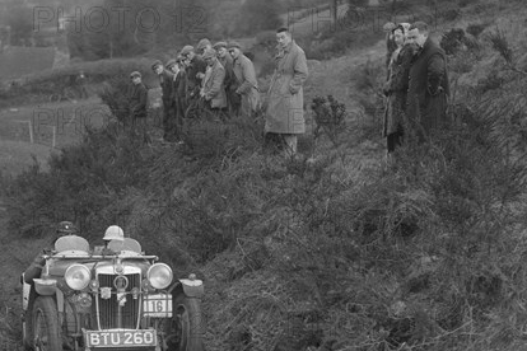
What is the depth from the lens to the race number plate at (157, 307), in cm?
911.7
